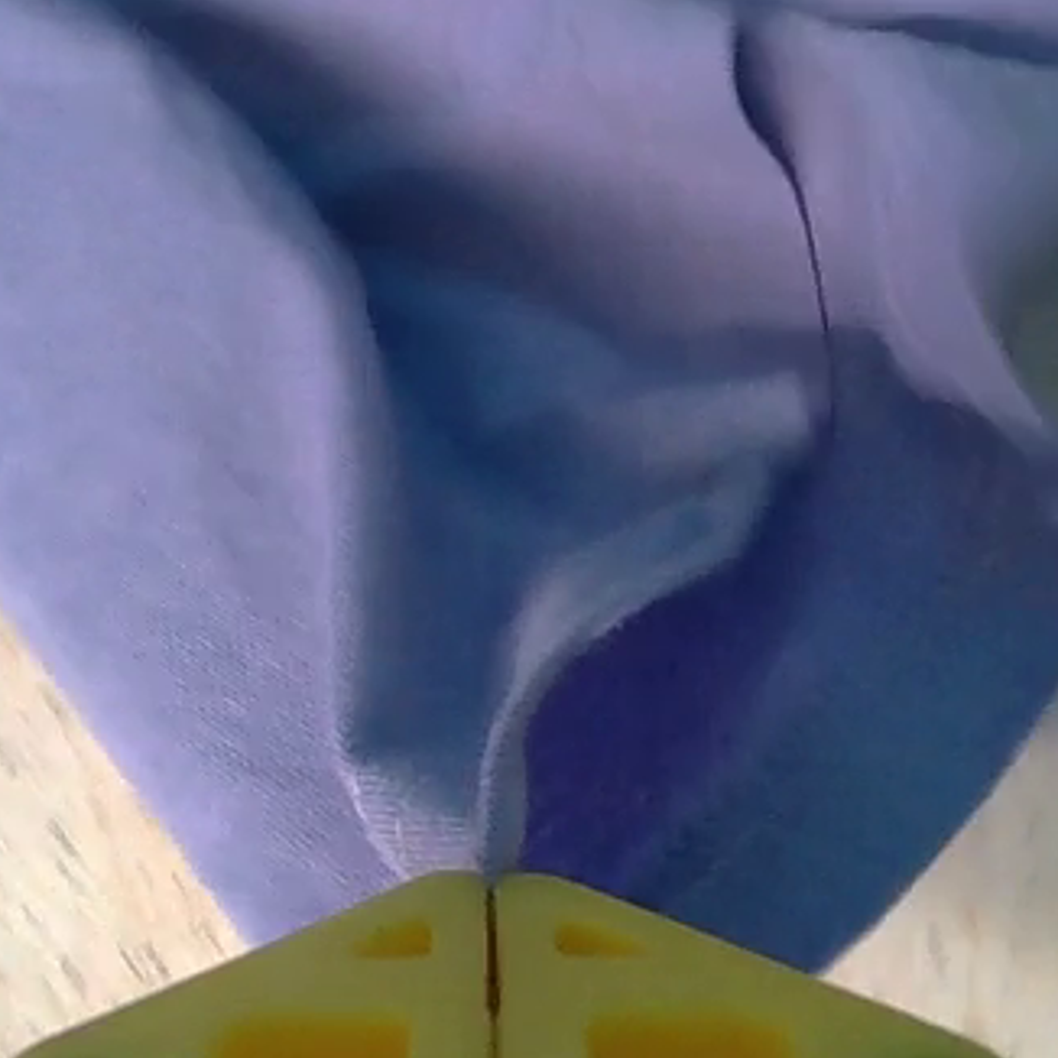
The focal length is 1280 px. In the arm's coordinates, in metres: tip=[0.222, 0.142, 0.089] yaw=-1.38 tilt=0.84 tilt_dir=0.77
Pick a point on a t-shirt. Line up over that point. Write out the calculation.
T-shirt: pixel (407, 326)
Spot straight below the gripper: (799, 860)
Offset right in the picture: about -0.062 m
Offset up in the picture: about 0.080 m
Picture right, in the arm's axes = (cos(yaw), sin(yaw)) = (cos(-1.38), sin(-1.38)) = (0.190, -0.982)
Picture up, in the arm's axes = (-sin(yaw), cos(yaw)) = (0.982, 0.190)
Move = offset right * picture right + offset up * picture up = -0.062 * (0.190, -0.982) + 0.080 * (0.982, 0.190) = (0.067, 0.076) m
Target = tip + move = (0.222, 0.142) + (0.067, 0.076) = (0.289, 0.218) m
Distance to move = sqrt(0.067^2 + 0.076^2) = 0.101 m
Lined up before the move (within 0.02 m)? 0.101 >= 0.02, so no
